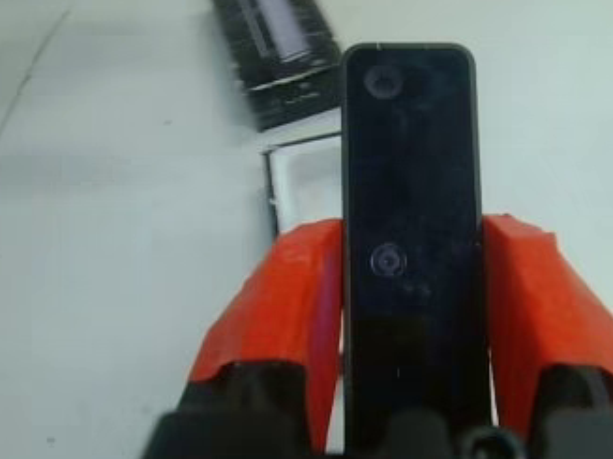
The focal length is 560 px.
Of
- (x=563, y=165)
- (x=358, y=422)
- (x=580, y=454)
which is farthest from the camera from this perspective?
(x=563, y=165)

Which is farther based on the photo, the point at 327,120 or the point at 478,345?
the point at 327,120

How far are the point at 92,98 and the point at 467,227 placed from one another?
0.272m

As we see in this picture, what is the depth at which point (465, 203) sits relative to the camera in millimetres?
109

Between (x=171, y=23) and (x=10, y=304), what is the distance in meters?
0.182

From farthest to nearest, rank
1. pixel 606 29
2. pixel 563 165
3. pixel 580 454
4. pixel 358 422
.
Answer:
pixel 606 29 → pixel 563 165 → pixel 358 422 → pixel 580 454

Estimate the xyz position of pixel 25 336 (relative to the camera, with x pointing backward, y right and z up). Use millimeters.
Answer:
(-251, -114, -45)

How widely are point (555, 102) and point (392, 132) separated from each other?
0.174 meters

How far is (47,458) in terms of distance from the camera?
217 millimetres

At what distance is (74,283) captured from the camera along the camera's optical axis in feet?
0.855

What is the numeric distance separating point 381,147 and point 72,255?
0.643ft

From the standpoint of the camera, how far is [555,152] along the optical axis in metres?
0.237

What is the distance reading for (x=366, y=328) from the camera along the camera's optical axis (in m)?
0.106

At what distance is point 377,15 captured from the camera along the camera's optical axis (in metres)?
0.317

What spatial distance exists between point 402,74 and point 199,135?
0.627ft

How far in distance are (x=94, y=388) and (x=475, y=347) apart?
17.4cm

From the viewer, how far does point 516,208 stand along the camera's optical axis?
226 mm

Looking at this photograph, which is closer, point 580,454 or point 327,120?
point 580,454

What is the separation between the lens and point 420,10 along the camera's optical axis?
31.1cm

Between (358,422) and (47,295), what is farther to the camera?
(47,295)

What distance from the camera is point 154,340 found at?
0.234 metres

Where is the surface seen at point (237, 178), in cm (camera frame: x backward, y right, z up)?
(-27.3, -3.1, 2.3)

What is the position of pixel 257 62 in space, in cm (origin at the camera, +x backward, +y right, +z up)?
(-27.6, -2.1, 7.7)
